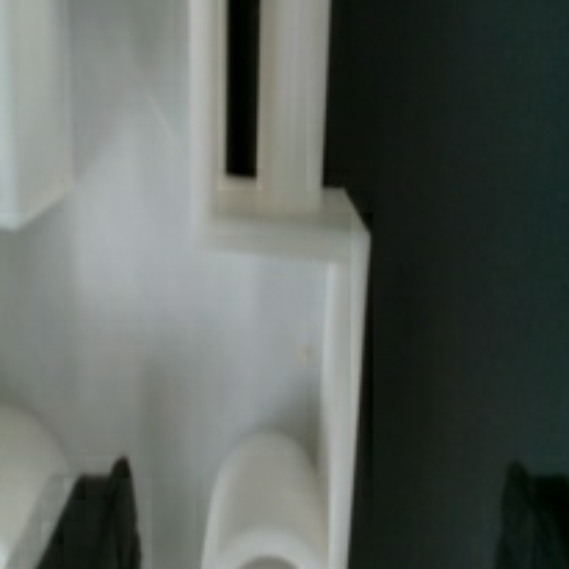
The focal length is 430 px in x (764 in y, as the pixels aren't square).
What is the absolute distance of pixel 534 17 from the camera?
0.11m

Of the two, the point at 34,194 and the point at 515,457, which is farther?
the point at 515,457

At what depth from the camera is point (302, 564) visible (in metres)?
0.09

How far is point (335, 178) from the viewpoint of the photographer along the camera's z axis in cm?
11.1

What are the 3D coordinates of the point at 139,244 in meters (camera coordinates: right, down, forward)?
(-0.036, -0.006, 0.109)

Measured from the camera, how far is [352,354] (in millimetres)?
87

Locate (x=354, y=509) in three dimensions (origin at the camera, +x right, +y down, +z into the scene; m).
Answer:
(0.020, 0.036, 0.126)

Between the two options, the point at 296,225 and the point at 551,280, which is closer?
the point at 296,225

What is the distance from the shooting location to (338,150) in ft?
0.36

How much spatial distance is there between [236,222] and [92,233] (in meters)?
0.05

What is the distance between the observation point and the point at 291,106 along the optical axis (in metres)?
0.09

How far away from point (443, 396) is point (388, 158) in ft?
0.14

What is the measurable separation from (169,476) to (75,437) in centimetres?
2.5

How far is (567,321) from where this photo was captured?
0.12 meters

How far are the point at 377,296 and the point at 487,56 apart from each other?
43 mm

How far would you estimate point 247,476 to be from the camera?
0.351ft

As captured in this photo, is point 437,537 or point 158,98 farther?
point 437,537

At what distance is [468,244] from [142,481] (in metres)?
0.09

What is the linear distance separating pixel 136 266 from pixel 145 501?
37 mm

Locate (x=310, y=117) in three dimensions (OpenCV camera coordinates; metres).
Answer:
(0.005, -0.019, 0.089)

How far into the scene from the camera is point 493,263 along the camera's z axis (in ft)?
0.38
